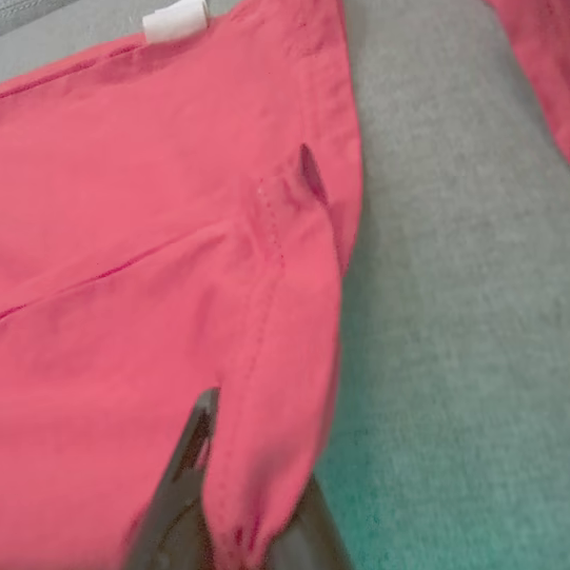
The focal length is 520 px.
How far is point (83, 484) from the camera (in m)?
0.127
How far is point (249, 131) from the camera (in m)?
0.175
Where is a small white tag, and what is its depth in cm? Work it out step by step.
Location: (172, 22)
Edges: (146, 39), (205, 4)
Size in pixels = √((205 − 146)² + (39 − 4)²) = 69 px
True size ≈ 2.8 cm
Depth = focal length × true size ÷ size in pixels = 520 × 2.8 ÷ 69 = 21.1 cm
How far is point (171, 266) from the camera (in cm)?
14.4
